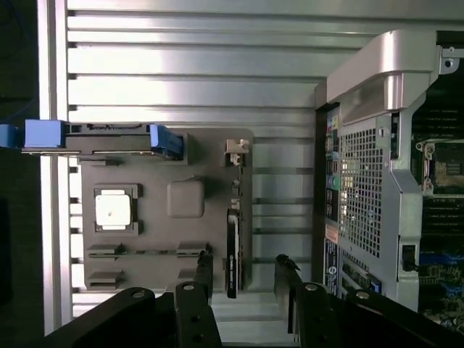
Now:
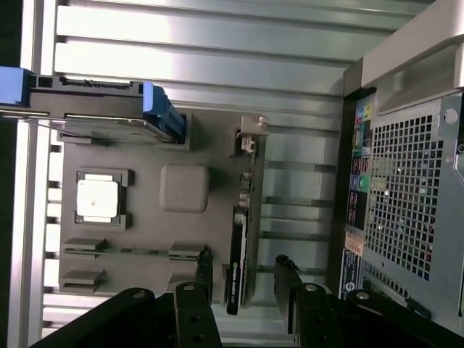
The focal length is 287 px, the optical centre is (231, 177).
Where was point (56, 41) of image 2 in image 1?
[68, 79]
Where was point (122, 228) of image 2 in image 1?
[136, 233]
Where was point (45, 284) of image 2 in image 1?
[73, 285]
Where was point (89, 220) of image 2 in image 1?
[107, 228]
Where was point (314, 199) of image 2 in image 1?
[297, 198]
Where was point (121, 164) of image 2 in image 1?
[131, 179]
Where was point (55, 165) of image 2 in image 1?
[74, 184]
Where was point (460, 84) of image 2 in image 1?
[388, 107]
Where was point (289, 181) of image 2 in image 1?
[275, 184]
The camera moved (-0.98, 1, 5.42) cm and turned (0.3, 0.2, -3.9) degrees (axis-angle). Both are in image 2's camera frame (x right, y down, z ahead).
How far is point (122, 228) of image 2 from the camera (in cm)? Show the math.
In image 1: (136, 233)
Lens distortion: small
With the camera's turn undone = (136, 233) rotated by (-0.3, -0.2, 3.9) degrees = (131, 228)
Shift in x = 131 - 122 = 9 px, too small to triangulate
Depth ≈ 30.1 cm
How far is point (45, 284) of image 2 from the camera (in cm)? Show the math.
In image 1: (73, 285)
Lens distortion: small
With the camera's turn undone = (73, 285) rotated by (-0.3, -0.2, 3.9) degrees = (64, 276)
Shift in x = 64 - 45 = 19 px
Pixels from centre = 64 - 231 = -167 px
Depth = (focal length * move right - pixels from centre * move ahead) / shift = (287 * (-0.98) - (-167) * 5.42) / 19 = (-281.26 - (-905.14)) / 19 = 623.88 / 19 = 32.8 cm
